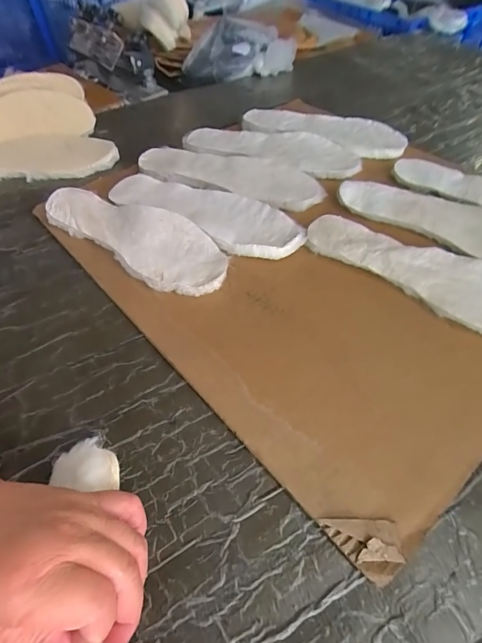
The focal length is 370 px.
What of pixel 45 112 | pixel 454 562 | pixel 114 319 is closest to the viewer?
pixel 454 562

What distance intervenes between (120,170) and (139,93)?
1.200 ft

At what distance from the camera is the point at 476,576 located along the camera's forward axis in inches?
10.15

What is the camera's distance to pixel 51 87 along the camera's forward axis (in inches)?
25.87

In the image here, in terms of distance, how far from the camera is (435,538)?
27.1 centimetres

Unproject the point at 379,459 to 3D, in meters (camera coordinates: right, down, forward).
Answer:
(0.115, 0.114, 0.307)

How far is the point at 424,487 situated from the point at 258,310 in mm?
222

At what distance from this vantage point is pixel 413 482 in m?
0.293

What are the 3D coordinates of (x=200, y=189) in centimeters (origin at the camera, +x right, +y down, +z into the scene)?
(-5.7, -18.8, 52.5)

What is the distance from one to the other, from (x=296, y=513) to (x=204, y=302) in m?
0.230

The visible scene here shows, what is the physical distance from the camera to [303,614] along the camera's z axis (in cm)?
24.7

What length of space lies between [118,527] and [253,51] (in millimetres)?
894

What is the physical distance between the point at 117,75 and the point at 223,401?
0.900m

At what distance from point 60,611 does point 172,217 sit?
39.8cm

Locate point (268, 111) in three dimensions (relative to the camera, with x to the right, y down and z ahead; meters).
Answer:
(0.050, -0.383, 0.672)

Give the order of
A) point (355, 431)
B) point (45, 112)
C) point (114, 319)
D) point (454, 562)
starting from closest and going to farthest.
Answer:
point (454, 562), point (355, 431), point (114, 319), point (45, 112)

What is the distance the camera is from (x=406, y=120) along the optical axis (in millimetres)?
681

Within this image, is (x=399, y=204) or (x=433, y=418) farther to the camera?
(x=399, y=204)

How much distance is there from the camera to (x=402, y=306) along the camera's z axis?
15.81 inches

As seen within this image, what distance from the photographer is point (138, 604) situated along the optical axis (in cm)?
20.5

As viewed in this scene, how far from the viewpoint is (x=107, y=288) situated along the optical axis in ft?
1.432

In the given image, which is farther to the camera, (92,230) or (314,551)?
(92,230)

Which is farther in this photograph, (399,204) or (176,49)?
(176,49)
